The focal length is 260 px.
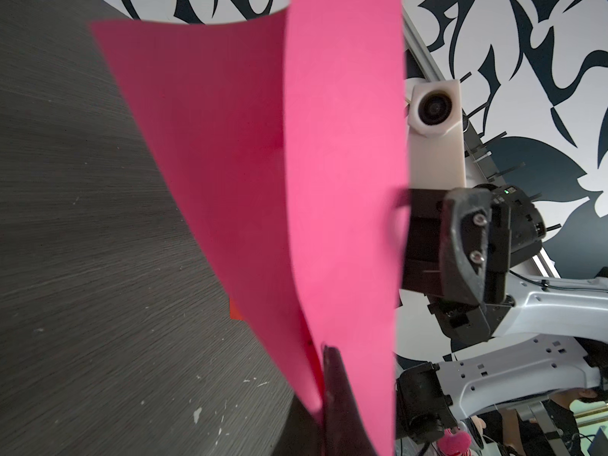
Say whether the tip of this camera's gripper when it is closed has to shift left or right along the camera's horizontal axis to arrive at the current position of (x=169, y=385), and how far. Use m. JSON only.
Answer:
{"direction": "left", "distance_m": 0.118}

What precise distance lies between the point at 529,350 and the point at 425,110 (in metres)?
0.36

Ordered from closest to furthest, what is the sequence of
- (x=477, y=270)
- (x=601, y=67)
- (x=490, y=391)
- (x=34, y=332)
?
(x=477, y=270) → (x=34, y=332) → (x=490, y=391) → (x=601, y=67)

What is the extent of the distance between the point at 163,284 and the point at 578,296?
0.42 m

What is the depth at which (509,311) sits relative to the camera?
9.62 inches

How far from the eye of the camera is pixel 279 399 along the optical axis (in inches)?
12.65

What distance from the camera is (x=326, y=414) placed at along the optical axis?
0.216ft

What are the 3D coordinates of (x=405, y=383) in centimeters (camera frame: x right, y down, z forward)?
(16.7, 23.9, 41.6)

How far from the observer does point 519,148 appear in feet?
1.96

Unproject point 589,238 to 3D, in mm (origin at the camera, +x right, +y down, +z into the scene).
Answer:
(674, 24, 567)

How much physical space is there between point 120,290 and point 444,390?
1.434ft

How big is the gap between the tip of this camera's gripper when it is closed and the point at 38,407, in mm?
179

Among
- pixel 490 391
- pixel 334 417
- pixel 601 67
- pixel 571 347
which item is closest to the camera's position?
pixel 334 417

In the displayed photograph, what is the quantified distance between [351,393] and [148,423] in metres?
0.20

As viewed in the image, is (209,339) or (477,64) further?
(477,64)

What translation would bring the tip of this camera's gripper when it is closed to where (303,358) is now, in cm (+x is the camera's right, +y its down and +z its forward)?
(-0.5, -1.1, -1.8)

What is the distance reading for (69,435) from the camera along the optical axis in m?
0.17

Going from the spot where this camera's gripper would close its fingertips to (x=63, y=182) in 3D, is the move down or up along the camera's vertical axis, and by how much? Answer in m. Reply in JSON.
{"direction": "up", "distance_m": 0.084}

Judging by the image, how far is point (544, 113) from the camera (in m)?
0.57

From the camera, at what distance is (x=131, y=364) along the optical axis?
0.681ft

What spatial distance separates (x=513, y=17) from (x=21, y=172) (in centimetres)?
92.5

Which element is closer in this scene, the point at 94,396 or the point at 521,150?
the point at 94,396

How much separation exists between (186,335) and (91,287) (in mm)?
89

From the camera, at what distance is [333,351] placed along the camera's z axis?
0.09 metres

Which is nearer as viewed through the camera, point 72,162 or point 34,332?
point 34,332

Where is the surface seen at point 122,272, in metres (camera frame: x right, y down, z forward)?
(-0.159, 0.036, 0.234)

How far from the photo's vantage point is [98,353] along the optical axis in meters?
0.19
